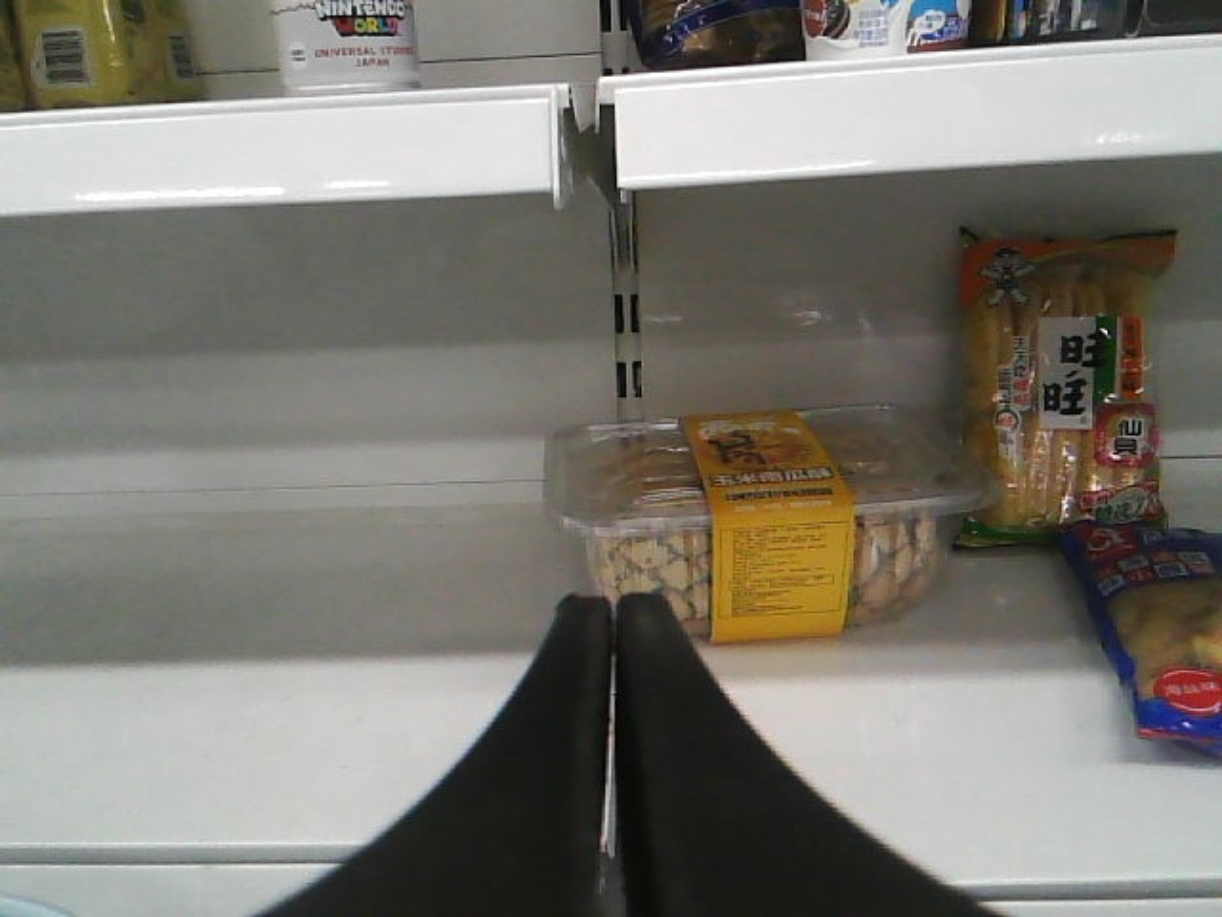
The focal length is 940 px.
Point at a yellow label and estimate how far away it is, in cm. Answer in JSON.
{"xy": [778, 495], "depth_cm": 48.5}
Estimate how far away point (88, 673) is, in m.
0.548
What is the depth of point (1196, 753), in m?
0.418
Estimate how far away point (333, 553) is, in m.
0.671
